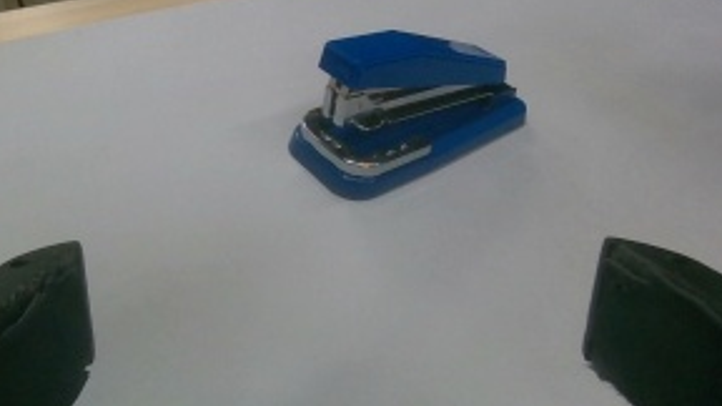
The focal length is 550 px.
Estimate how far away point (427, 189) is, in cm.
26.0
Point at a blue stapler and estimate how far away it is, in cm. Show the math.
Location: (422, 101)
Endpoints: (292, 146), (490, 55)
Size in the image = √((490 - 292)² + (146 - 55)²) = 218 px
Physical size ≈ 11.0 cm
Distance from the camera = focal length · physical size / size in the image = 550 · 11.0 / 218 = 27.8 cm
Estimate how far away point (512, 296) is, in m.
0.215
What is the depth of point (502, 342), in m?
0.200
